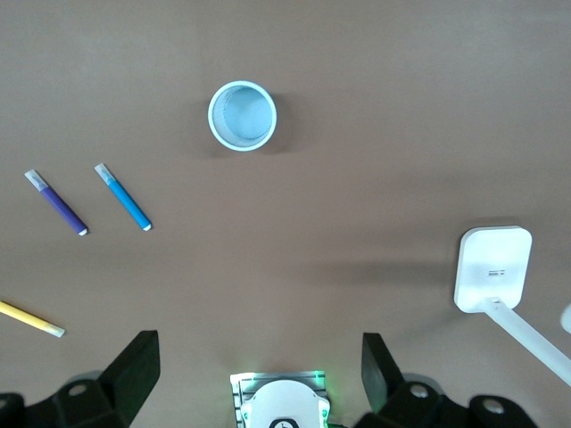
<question>depth from camera for point (365, 119)
Answer in centimetres.</question>
<answer>55.1 centimetres.</answer>
<question>depth from camera for point (313, 382)
Answer in centimetres.</question>
<answer>72.0 centimetres.</answer>
<question>depth from camera for point (336, 131)
Answer in centimetres.</question>
<answer>55.7 centimetres.</answer>
<question>depth from camera for point (192, 120)
Answer in centimetres.</question>
<answer>55.1 centimetres.</answer>
<question>depth from camera for point (243, 32)
Answer in centimetres.</question>
<answer>51.0 centimetres.</answer>
<question>depth from camera for point (64, 407)
Answer in centimetres.</question>
<answer>9.8 centimetres.</answer>
<question>Give the depth of point (46, 185) relative to the camera. Answer in centimetres.</question>
<answer>58.3 centimetres.</answer>
